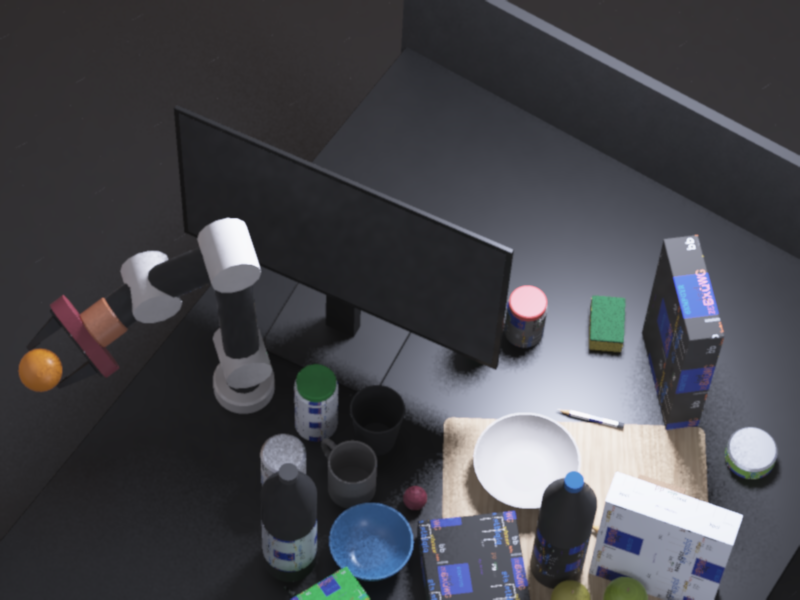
Measured in 3D, the distance from the cup at (x=377, y=417) to the ball at (x=415, y=498) is 17 centimeters.
The bowl at (x=371, y=541) has a width of 14 centimeters.
In camera coordinates, the bottle at (x=563, y=530) has a depth of 371 centimeters.
